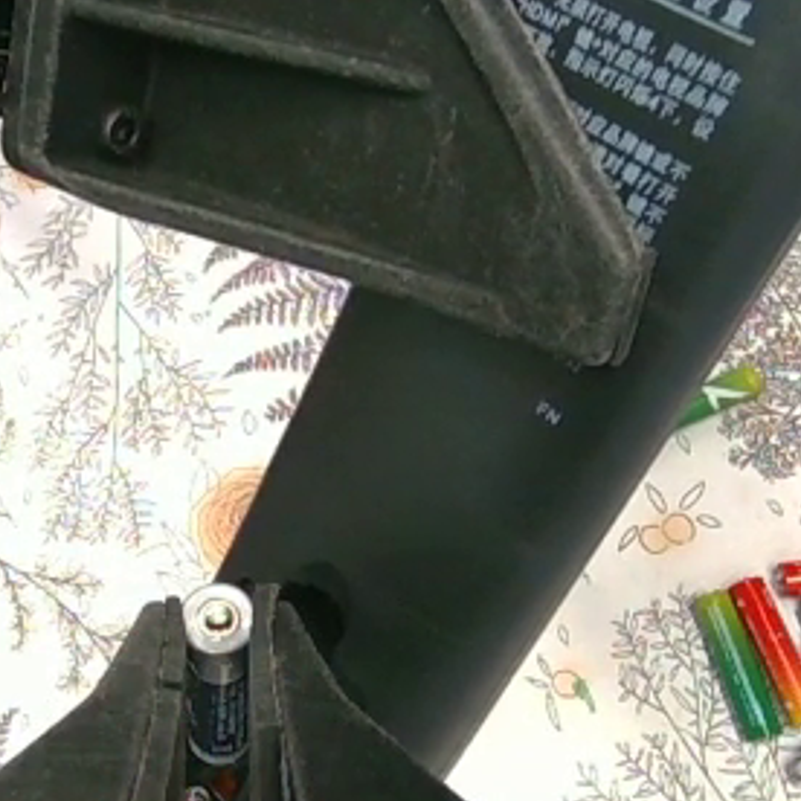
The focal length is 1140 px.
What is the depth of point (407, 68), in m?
0.128
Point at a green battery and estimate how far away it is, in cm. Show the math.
Location: (732, 654)
Edges: (709, 592), (767, 738)
Apparent span = √((767 − 709)² + (738 − 592)²) = 157 px
Actual span ≈ 4.3 cm
Depth = focal length × actual span / apparent span = 1140 × 4.3 / 157 = 31.2 cm
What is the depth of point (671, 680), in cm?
33.3
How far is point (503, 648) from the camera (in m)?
0.149
